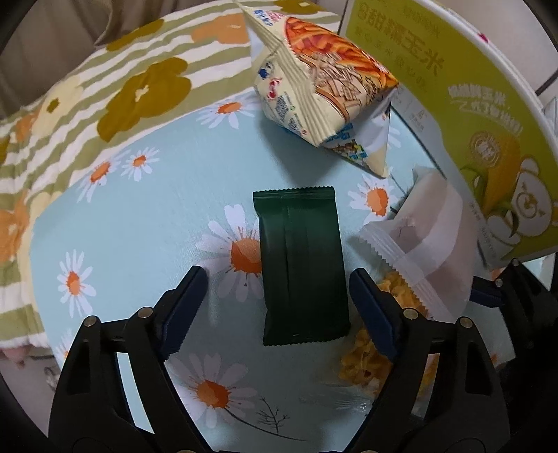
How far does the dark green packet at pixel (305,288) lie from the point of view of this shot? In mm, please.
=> 111 millimeters from the camera.
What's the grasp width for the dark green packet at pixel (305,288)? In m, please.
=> The dark green packet at pixel (305,288): about 0.046 meters.
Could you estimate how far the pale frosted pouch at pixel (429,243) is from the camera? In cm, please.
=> Maybe 9.0 centimeters.
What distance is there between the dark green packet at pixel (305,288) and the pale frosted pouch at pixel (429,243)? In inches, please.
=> Straight line: 2.8 inches.
